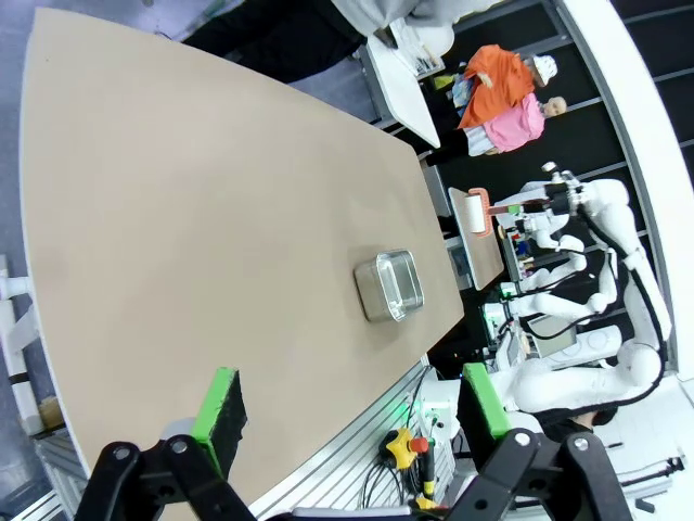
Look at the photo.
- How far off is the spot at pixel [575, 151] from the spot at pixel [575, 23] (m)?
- 1.47 m.
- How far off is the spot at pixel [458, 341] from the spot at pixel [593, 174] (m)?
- 2.96 m.
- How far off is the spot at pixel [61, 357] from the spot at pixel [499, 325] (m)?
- 2.18 m.
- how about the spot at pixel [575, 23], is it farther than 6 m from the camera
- No.
